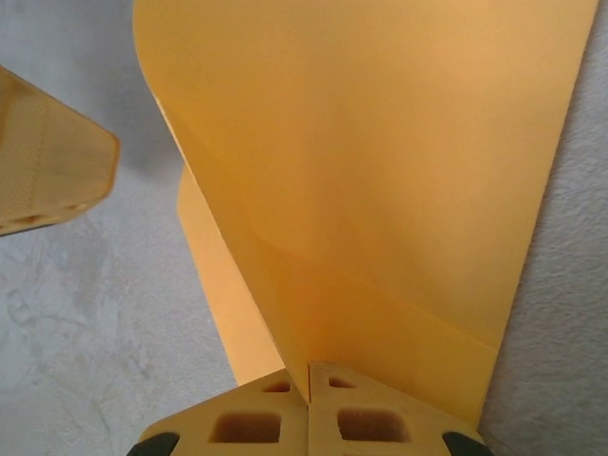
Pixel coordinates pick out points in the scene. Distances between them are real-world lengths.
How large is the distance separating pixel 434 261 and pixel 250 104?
0.065m

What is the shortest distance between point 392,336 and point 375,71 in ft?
0.182

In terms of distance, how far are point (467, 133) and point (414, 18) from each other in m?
0.027

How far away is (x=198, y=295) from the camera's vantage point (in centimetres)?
13.1

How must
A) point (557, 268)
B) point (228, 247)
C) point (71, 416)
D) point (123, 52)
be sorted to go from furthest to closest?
point (71, 416) → point (123, 52) → point (228, 247) → point (557, 268)

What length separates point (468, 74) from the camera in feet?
0.251

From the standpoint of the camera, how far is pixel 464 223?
0.252 ft

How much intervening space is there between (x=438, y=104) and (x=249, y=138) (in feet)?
0.171

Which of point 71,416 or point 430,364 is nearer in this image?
point 430,364

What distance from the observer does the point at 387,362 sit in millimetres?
87

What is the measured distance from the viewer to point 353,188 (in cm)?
9.3

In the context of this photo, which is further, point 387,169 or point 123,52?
point 123,52

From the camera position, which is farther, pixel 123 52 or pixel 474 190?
pixel 123 52

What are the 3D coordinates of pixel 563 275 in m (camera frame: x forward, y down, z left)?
(0.067, 0.008, -0.042)

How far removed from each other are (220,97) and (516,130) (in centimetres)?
8.0

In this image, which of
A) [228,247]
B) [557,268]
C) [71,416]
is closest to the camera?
[557,268]

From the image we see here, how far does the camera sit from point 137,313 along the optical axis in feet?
0.512

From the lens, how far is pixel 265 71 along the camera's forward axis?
0.363 feet

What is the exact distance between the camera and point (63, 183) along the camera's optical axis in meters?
0.109

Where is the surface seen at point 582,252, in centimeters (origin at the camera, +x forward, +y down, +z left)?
(6.5, 0.4, -4.4)

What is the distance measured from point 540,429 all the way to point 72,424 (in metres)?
0.200

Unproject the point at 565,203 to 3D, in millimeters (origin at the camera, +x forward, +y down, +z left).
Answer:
(67, -4, -42)

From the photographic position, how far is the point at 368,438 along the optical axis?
7.3cm
